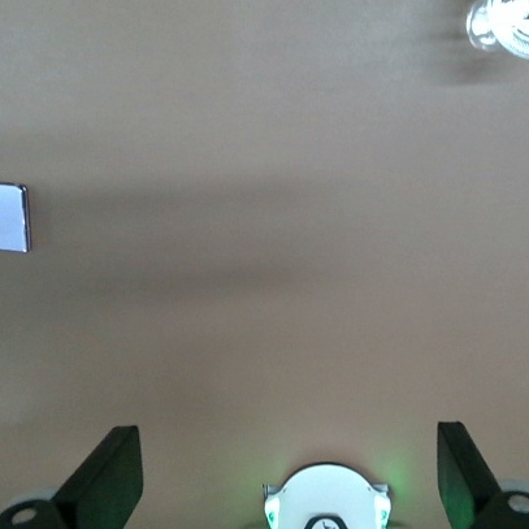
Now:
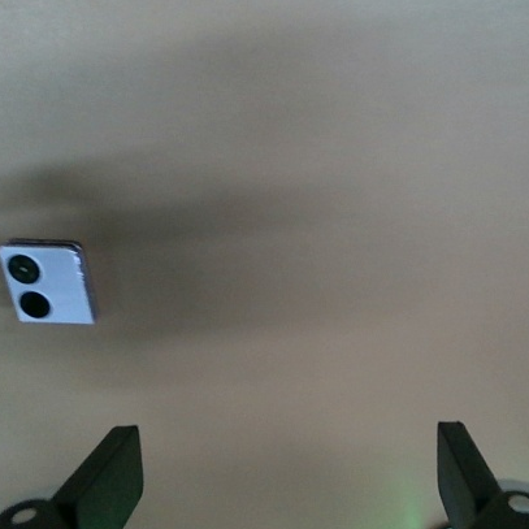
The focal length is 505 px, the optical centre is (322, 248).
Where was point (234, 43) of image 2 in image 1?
[152, 50]
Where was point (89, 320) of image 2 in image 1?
[23, 249]
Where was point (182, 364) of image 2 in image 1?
[93, 296]
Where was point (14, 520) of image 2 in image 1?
on the gripper
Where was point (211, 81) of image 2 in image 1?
[135, 73]
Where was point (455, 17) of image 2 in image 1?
[295, 45]
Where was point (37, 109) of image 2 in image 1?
[10, 82]
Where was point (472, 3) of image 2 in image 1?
[305, 37]
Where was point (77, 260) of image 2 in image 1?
[21, 197]
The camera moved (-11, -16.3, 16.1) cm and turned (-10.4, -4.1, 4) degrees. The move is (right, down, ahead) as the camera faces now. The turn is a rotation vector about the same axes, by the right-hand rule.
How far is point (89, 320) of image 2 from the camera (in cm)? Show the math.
In image 1: (23, 249)
Lens distortion: small
Corrected for the turn = (23, 249) rotated by (10.4, 4.1, -4) degrees = (64, 177)
Parallax in y = 177 - 320 = -143 px
Pixels from centre = 177 - 248 = -71 px
Depth = (focal length * move down - pixels from centre * move ahead) / parallax = (505 * (-16.3) - (-71) * 16.1) / (-143) = (-8231.5 - (-1143.1)) / (-143) = -7088.4 / (-143) = 49.6 cm
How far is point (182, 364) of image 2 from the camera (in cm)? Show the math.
In image 1: (93, 296)
Lens distortion: small
Corrected for the turn = (93, 296) rotated by (10.4, 4.1, -4) degrees = (137, 218)
Parallax in y = 218 - 364 = -146 px
Pixels from centre = 218 - 248 = -30 px
Depth = (focal length * move down - pixels from centre * move ahead) / parallax = (505 * (-16.3) - (-30) * 16.1) / (-146) = (-8231.5 - (-483)) / (-146) = -7748.5 / (-146) = 53.1 cm
